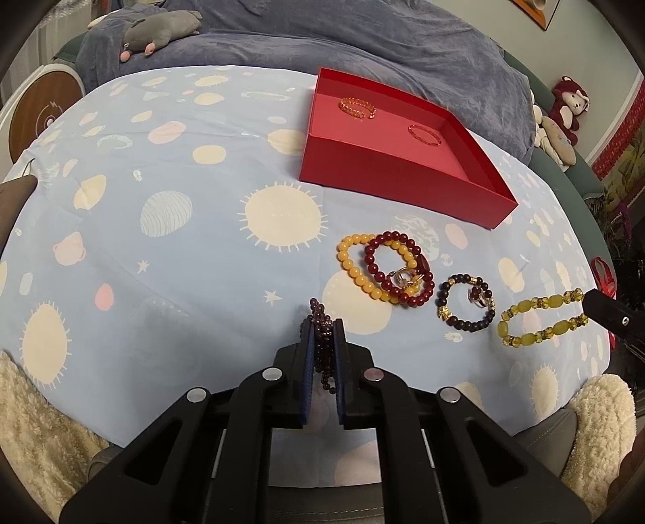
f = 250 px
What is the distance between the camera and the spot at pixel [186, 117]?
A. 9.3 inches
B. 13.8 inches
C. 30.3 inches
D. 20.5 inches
A. 9.3 inches
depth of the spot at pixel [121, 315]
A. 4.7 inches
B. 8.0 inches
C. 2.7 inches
A. 4.7 inches
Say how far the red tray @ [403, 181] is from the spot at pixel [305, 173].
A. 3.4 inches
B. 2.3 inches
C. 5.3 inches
A. 3.4 inches
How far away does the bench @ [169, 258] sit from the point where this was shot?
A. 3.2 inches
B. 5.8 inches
B. 5.8 inches
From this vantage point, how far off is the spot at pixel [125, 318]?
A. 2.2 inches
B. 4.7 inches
B. 4.7 inches
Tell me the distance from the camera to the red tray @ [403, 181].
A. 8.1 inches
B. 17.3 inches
A. 8.1 inches
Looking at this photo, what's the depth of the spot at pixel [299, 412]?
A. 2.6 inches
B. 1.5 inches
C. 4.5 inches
A. 2.6 inches
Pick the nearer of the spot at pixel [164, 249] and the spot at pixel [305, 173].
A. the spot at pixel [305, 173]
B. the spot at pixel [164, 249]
B. the spot at pixel [164, 249]
